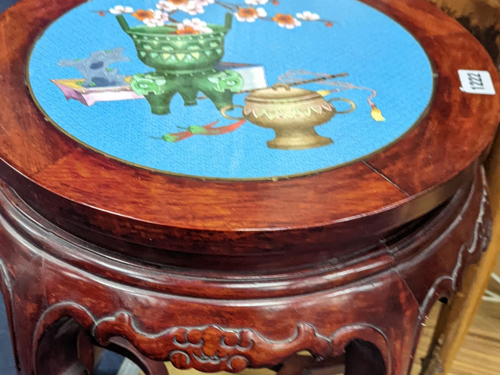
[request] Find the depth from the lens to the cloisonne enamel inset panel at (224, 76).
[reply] ~26.7in
